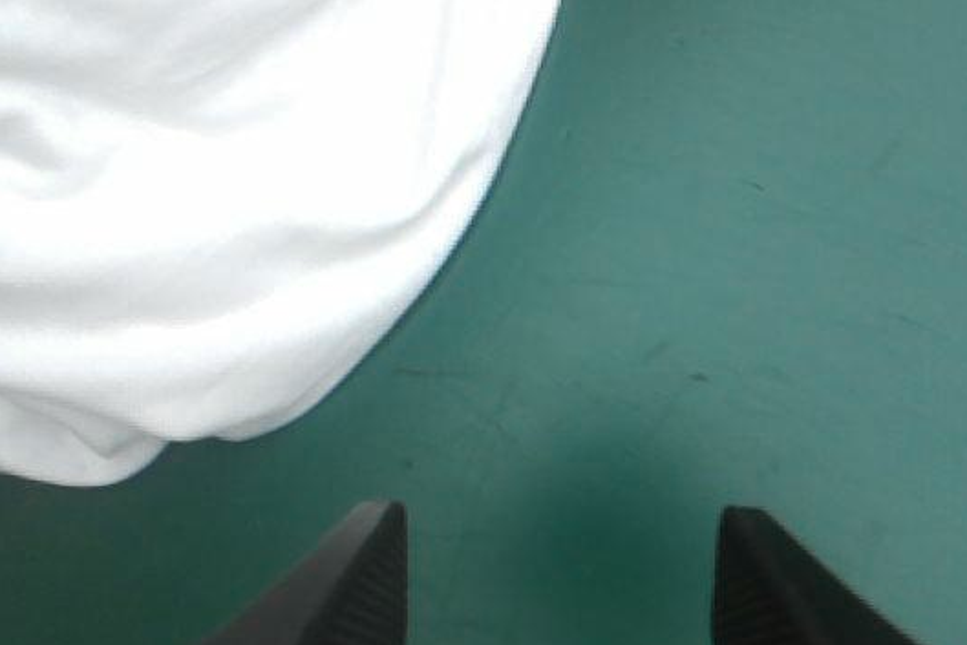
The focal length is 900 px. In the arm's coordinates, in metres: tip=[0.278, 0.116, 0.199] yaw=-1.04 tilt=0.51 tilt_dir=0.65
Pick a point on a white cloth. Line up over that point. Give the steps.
White cloth: pixel (309, 200)
Where the gripper would land: (581, 514)
Offset right in the image ≈ -0.076 m
Offset up in the image ≈ 0.084 m
Image right, in the arm's axes = (cos(yaw), sin(yaw)) = (cos(-1.04), sin(-1.04)) = (0.506, -0.862)
Image up, in the arm's axes = (-sin(yaw), cos(yaw)) = (0.862, 0.506)
Move = offset right × image right + offset up × image up = -0.076 × (0.506, -0.862) + 0.084 × (0.862, 0.506) = (0.034, 0.108) m
Goal = tip + move = (0.278, 0.116) + (0.034, 0.108) = (0.312, 0.224) m
Length of the move = √(0.034² + 0.108²) = 0.113 m
Lined up already (within 0.02 m)? 0.113 ≥ 0.02, so no
